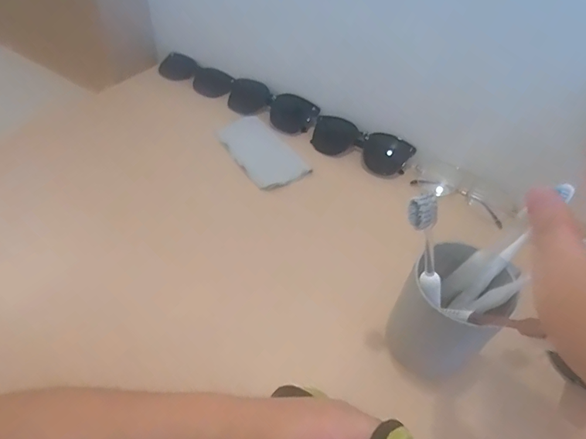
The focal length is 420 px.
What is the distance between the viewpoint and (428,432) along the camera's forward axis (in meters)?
0.350

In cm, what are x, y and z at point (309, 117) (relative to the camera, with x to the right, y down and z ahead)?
(2.4, -14.6, 60.2)

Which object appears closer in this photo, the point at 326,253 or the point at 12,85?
the point at 326,253

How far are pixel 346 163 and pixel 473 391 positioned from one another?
0.316 m

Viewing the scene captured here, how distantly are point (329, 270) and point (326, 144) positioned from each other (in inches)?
6.82

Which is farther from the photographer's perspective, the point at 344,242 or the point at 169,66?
the point at 169,66

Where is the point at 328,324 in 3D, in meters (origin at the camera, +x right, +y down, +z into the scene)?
(0.047, 0.138, 0.553)

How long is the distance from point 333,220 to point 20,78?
2.104 ft

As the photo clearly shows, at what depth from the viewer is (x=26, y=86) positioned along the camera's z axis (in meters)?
0.787

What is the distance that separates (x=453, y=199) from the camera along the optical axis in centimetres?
55.2

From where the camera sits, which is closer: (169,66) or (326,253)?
(326,253)

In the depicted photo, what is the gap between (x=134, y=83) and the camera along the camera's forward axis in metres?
0.652

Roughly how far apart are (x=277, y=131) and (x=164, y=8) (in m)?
0.266

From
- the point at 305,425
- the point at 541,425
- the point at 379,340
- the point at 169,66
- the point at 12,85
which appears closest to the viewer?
the point at 305,425

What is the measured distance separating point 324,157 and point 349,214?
0.087m

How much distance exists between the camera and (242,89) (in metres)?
0.632

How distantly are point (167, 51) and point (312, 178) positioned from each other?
0.355 m

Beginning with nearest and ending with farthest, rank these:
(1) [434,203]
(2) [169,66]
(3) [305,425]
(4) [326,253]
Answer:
(3) [305,425] → (1) [434,203] → (4) [326,253] → (2) [169,66]

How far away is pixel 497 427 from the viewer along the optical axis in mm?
343

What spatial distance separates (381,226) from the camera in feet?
1.806

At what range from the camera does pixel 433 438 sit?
346 mm

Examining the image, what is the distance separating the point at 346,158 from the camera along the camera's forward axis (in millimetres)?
577

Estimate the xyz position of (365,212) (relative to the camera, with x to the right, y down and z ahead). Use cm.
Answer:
(9.5, -1.0, 54.6)
